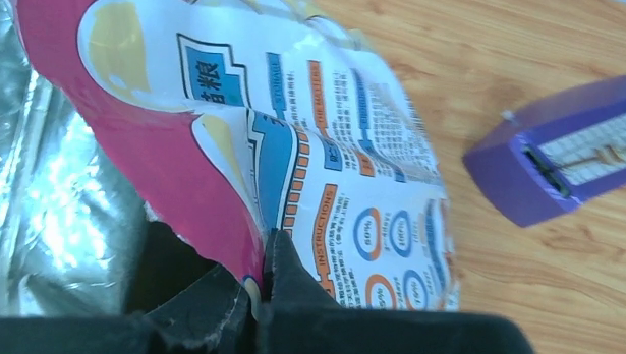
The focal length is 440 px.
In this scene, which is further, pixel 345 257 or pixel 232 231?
pixel 345 257

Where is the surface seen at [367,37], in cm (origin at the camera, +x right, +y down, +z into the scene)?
(5.5, -14.3, 45.5)

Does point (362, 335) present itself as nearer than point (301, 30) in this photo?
Yes

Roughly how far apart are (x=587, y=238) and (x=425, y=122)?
19.9 centimetres

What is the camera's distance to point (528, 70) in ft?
1.57

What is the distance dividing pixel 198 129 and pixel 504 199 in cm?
37.2

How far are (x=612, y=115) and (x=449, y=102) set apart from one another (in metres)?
0.16

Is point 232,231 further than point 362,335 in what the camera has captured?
Yes

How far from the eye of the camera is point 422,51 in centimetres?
46.3

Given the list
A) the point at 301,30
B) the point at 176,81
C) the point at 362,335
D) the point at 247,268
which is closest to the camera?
the point at 362,335

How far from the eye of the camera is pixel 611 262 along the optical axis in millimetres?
455

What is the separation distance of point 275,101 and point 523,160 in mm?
287

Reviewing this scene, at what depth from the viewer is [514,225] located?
17.54 inches

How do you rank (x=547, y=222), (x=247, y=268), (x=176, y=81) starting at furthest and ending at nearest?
1. (x=547, y=222)
2. (x=176, y=81)
3. (x=247, y=268)

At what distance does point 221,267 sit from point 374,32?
1.312 ft

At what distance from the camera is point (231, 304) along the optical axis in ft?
0.27

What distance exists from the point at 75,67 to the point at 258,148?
2.42 inches

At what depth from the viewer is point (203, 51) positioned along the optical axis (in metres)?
0.16

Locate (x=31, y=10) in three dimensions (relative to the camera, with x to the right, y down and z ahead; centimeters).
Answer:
(-8.1, -4.8, 11.9)

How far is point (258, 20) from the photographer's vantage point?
0.589ft

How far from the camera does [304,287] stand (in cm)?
9.3

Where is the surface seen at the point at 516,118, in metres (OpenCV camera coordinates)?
(0.194, -0.056, 0.436)

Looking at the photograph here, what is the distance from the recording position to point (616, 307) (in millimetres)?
448
